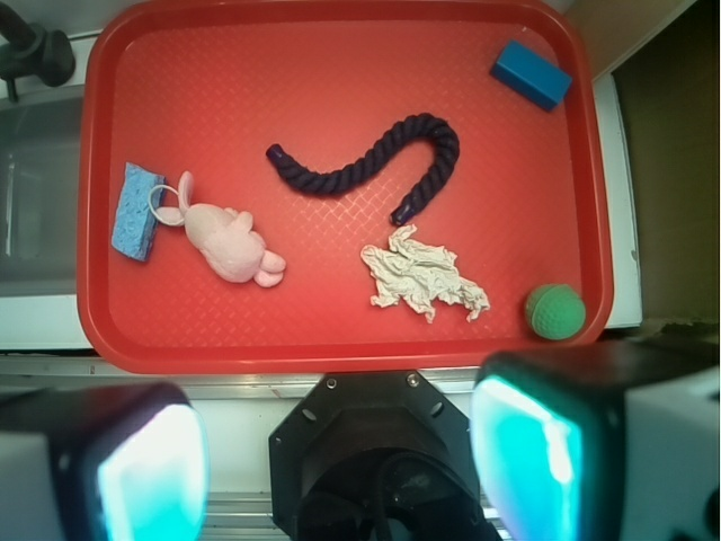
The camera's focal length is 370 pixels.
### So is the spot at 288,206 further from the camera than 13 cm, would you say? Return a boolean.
true

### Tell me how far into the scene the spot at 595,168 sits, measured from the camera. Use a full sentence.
The spot at 595,168 is at a depth of 27.9 cm.

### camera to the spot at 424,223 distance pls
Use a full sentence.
The spot at 424,223 lies at roughly 28.8 cm from the camera.

